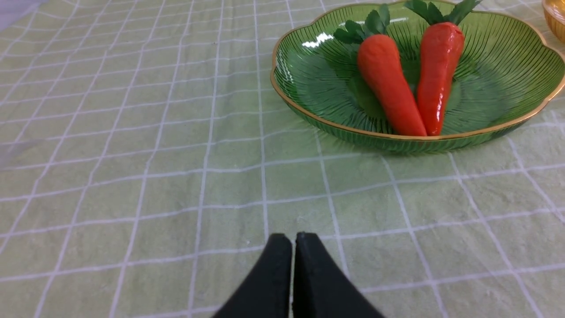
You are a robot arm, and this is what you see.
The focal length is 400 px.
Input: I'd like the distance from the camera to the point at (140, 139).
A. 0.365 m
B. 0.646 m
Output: A
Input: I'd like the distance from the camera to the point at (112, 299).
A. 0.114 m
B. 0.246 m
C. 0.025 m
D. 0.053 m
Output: B
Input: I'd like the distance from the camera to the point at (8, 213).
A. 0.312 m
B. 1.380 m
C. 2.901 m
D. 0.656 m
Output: A
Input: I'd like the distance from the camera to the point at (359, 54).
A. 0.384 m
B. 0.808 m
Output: A
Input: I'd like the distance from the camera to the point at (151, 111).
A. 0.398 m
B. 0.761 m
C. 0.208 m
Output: A
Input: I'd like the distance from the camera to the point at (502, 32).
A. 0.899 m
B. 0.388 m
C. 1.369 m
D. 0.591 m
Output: B
